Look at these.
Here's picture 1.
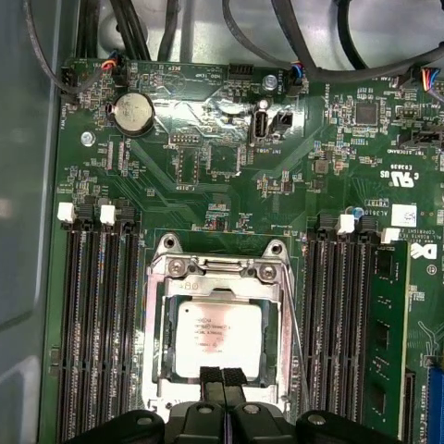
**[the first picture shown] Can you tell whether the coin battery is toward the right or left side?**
left

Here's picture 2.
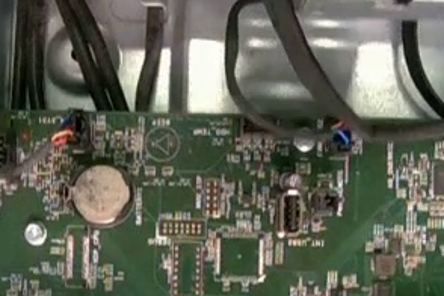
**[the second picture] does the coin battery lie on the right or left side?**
left

